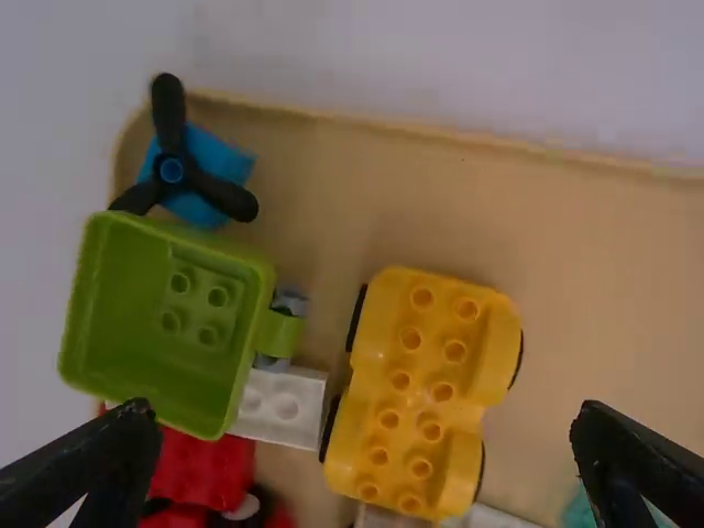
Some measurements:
How far back from the lens is the spot at pixel 658,314?
A: 13.3 inches
B: 6.6 inches
B
I want to know how far the spot at pixel 653,397 is from the camera.
A: 11.6 inches
B: 6.9 inches
C: 4.0 inches
B
I'd like the distance from the camera to the spot at pixel 135,365.
A: 3.8 inches
B: 10.4 inches
C: 6.3 inches
C
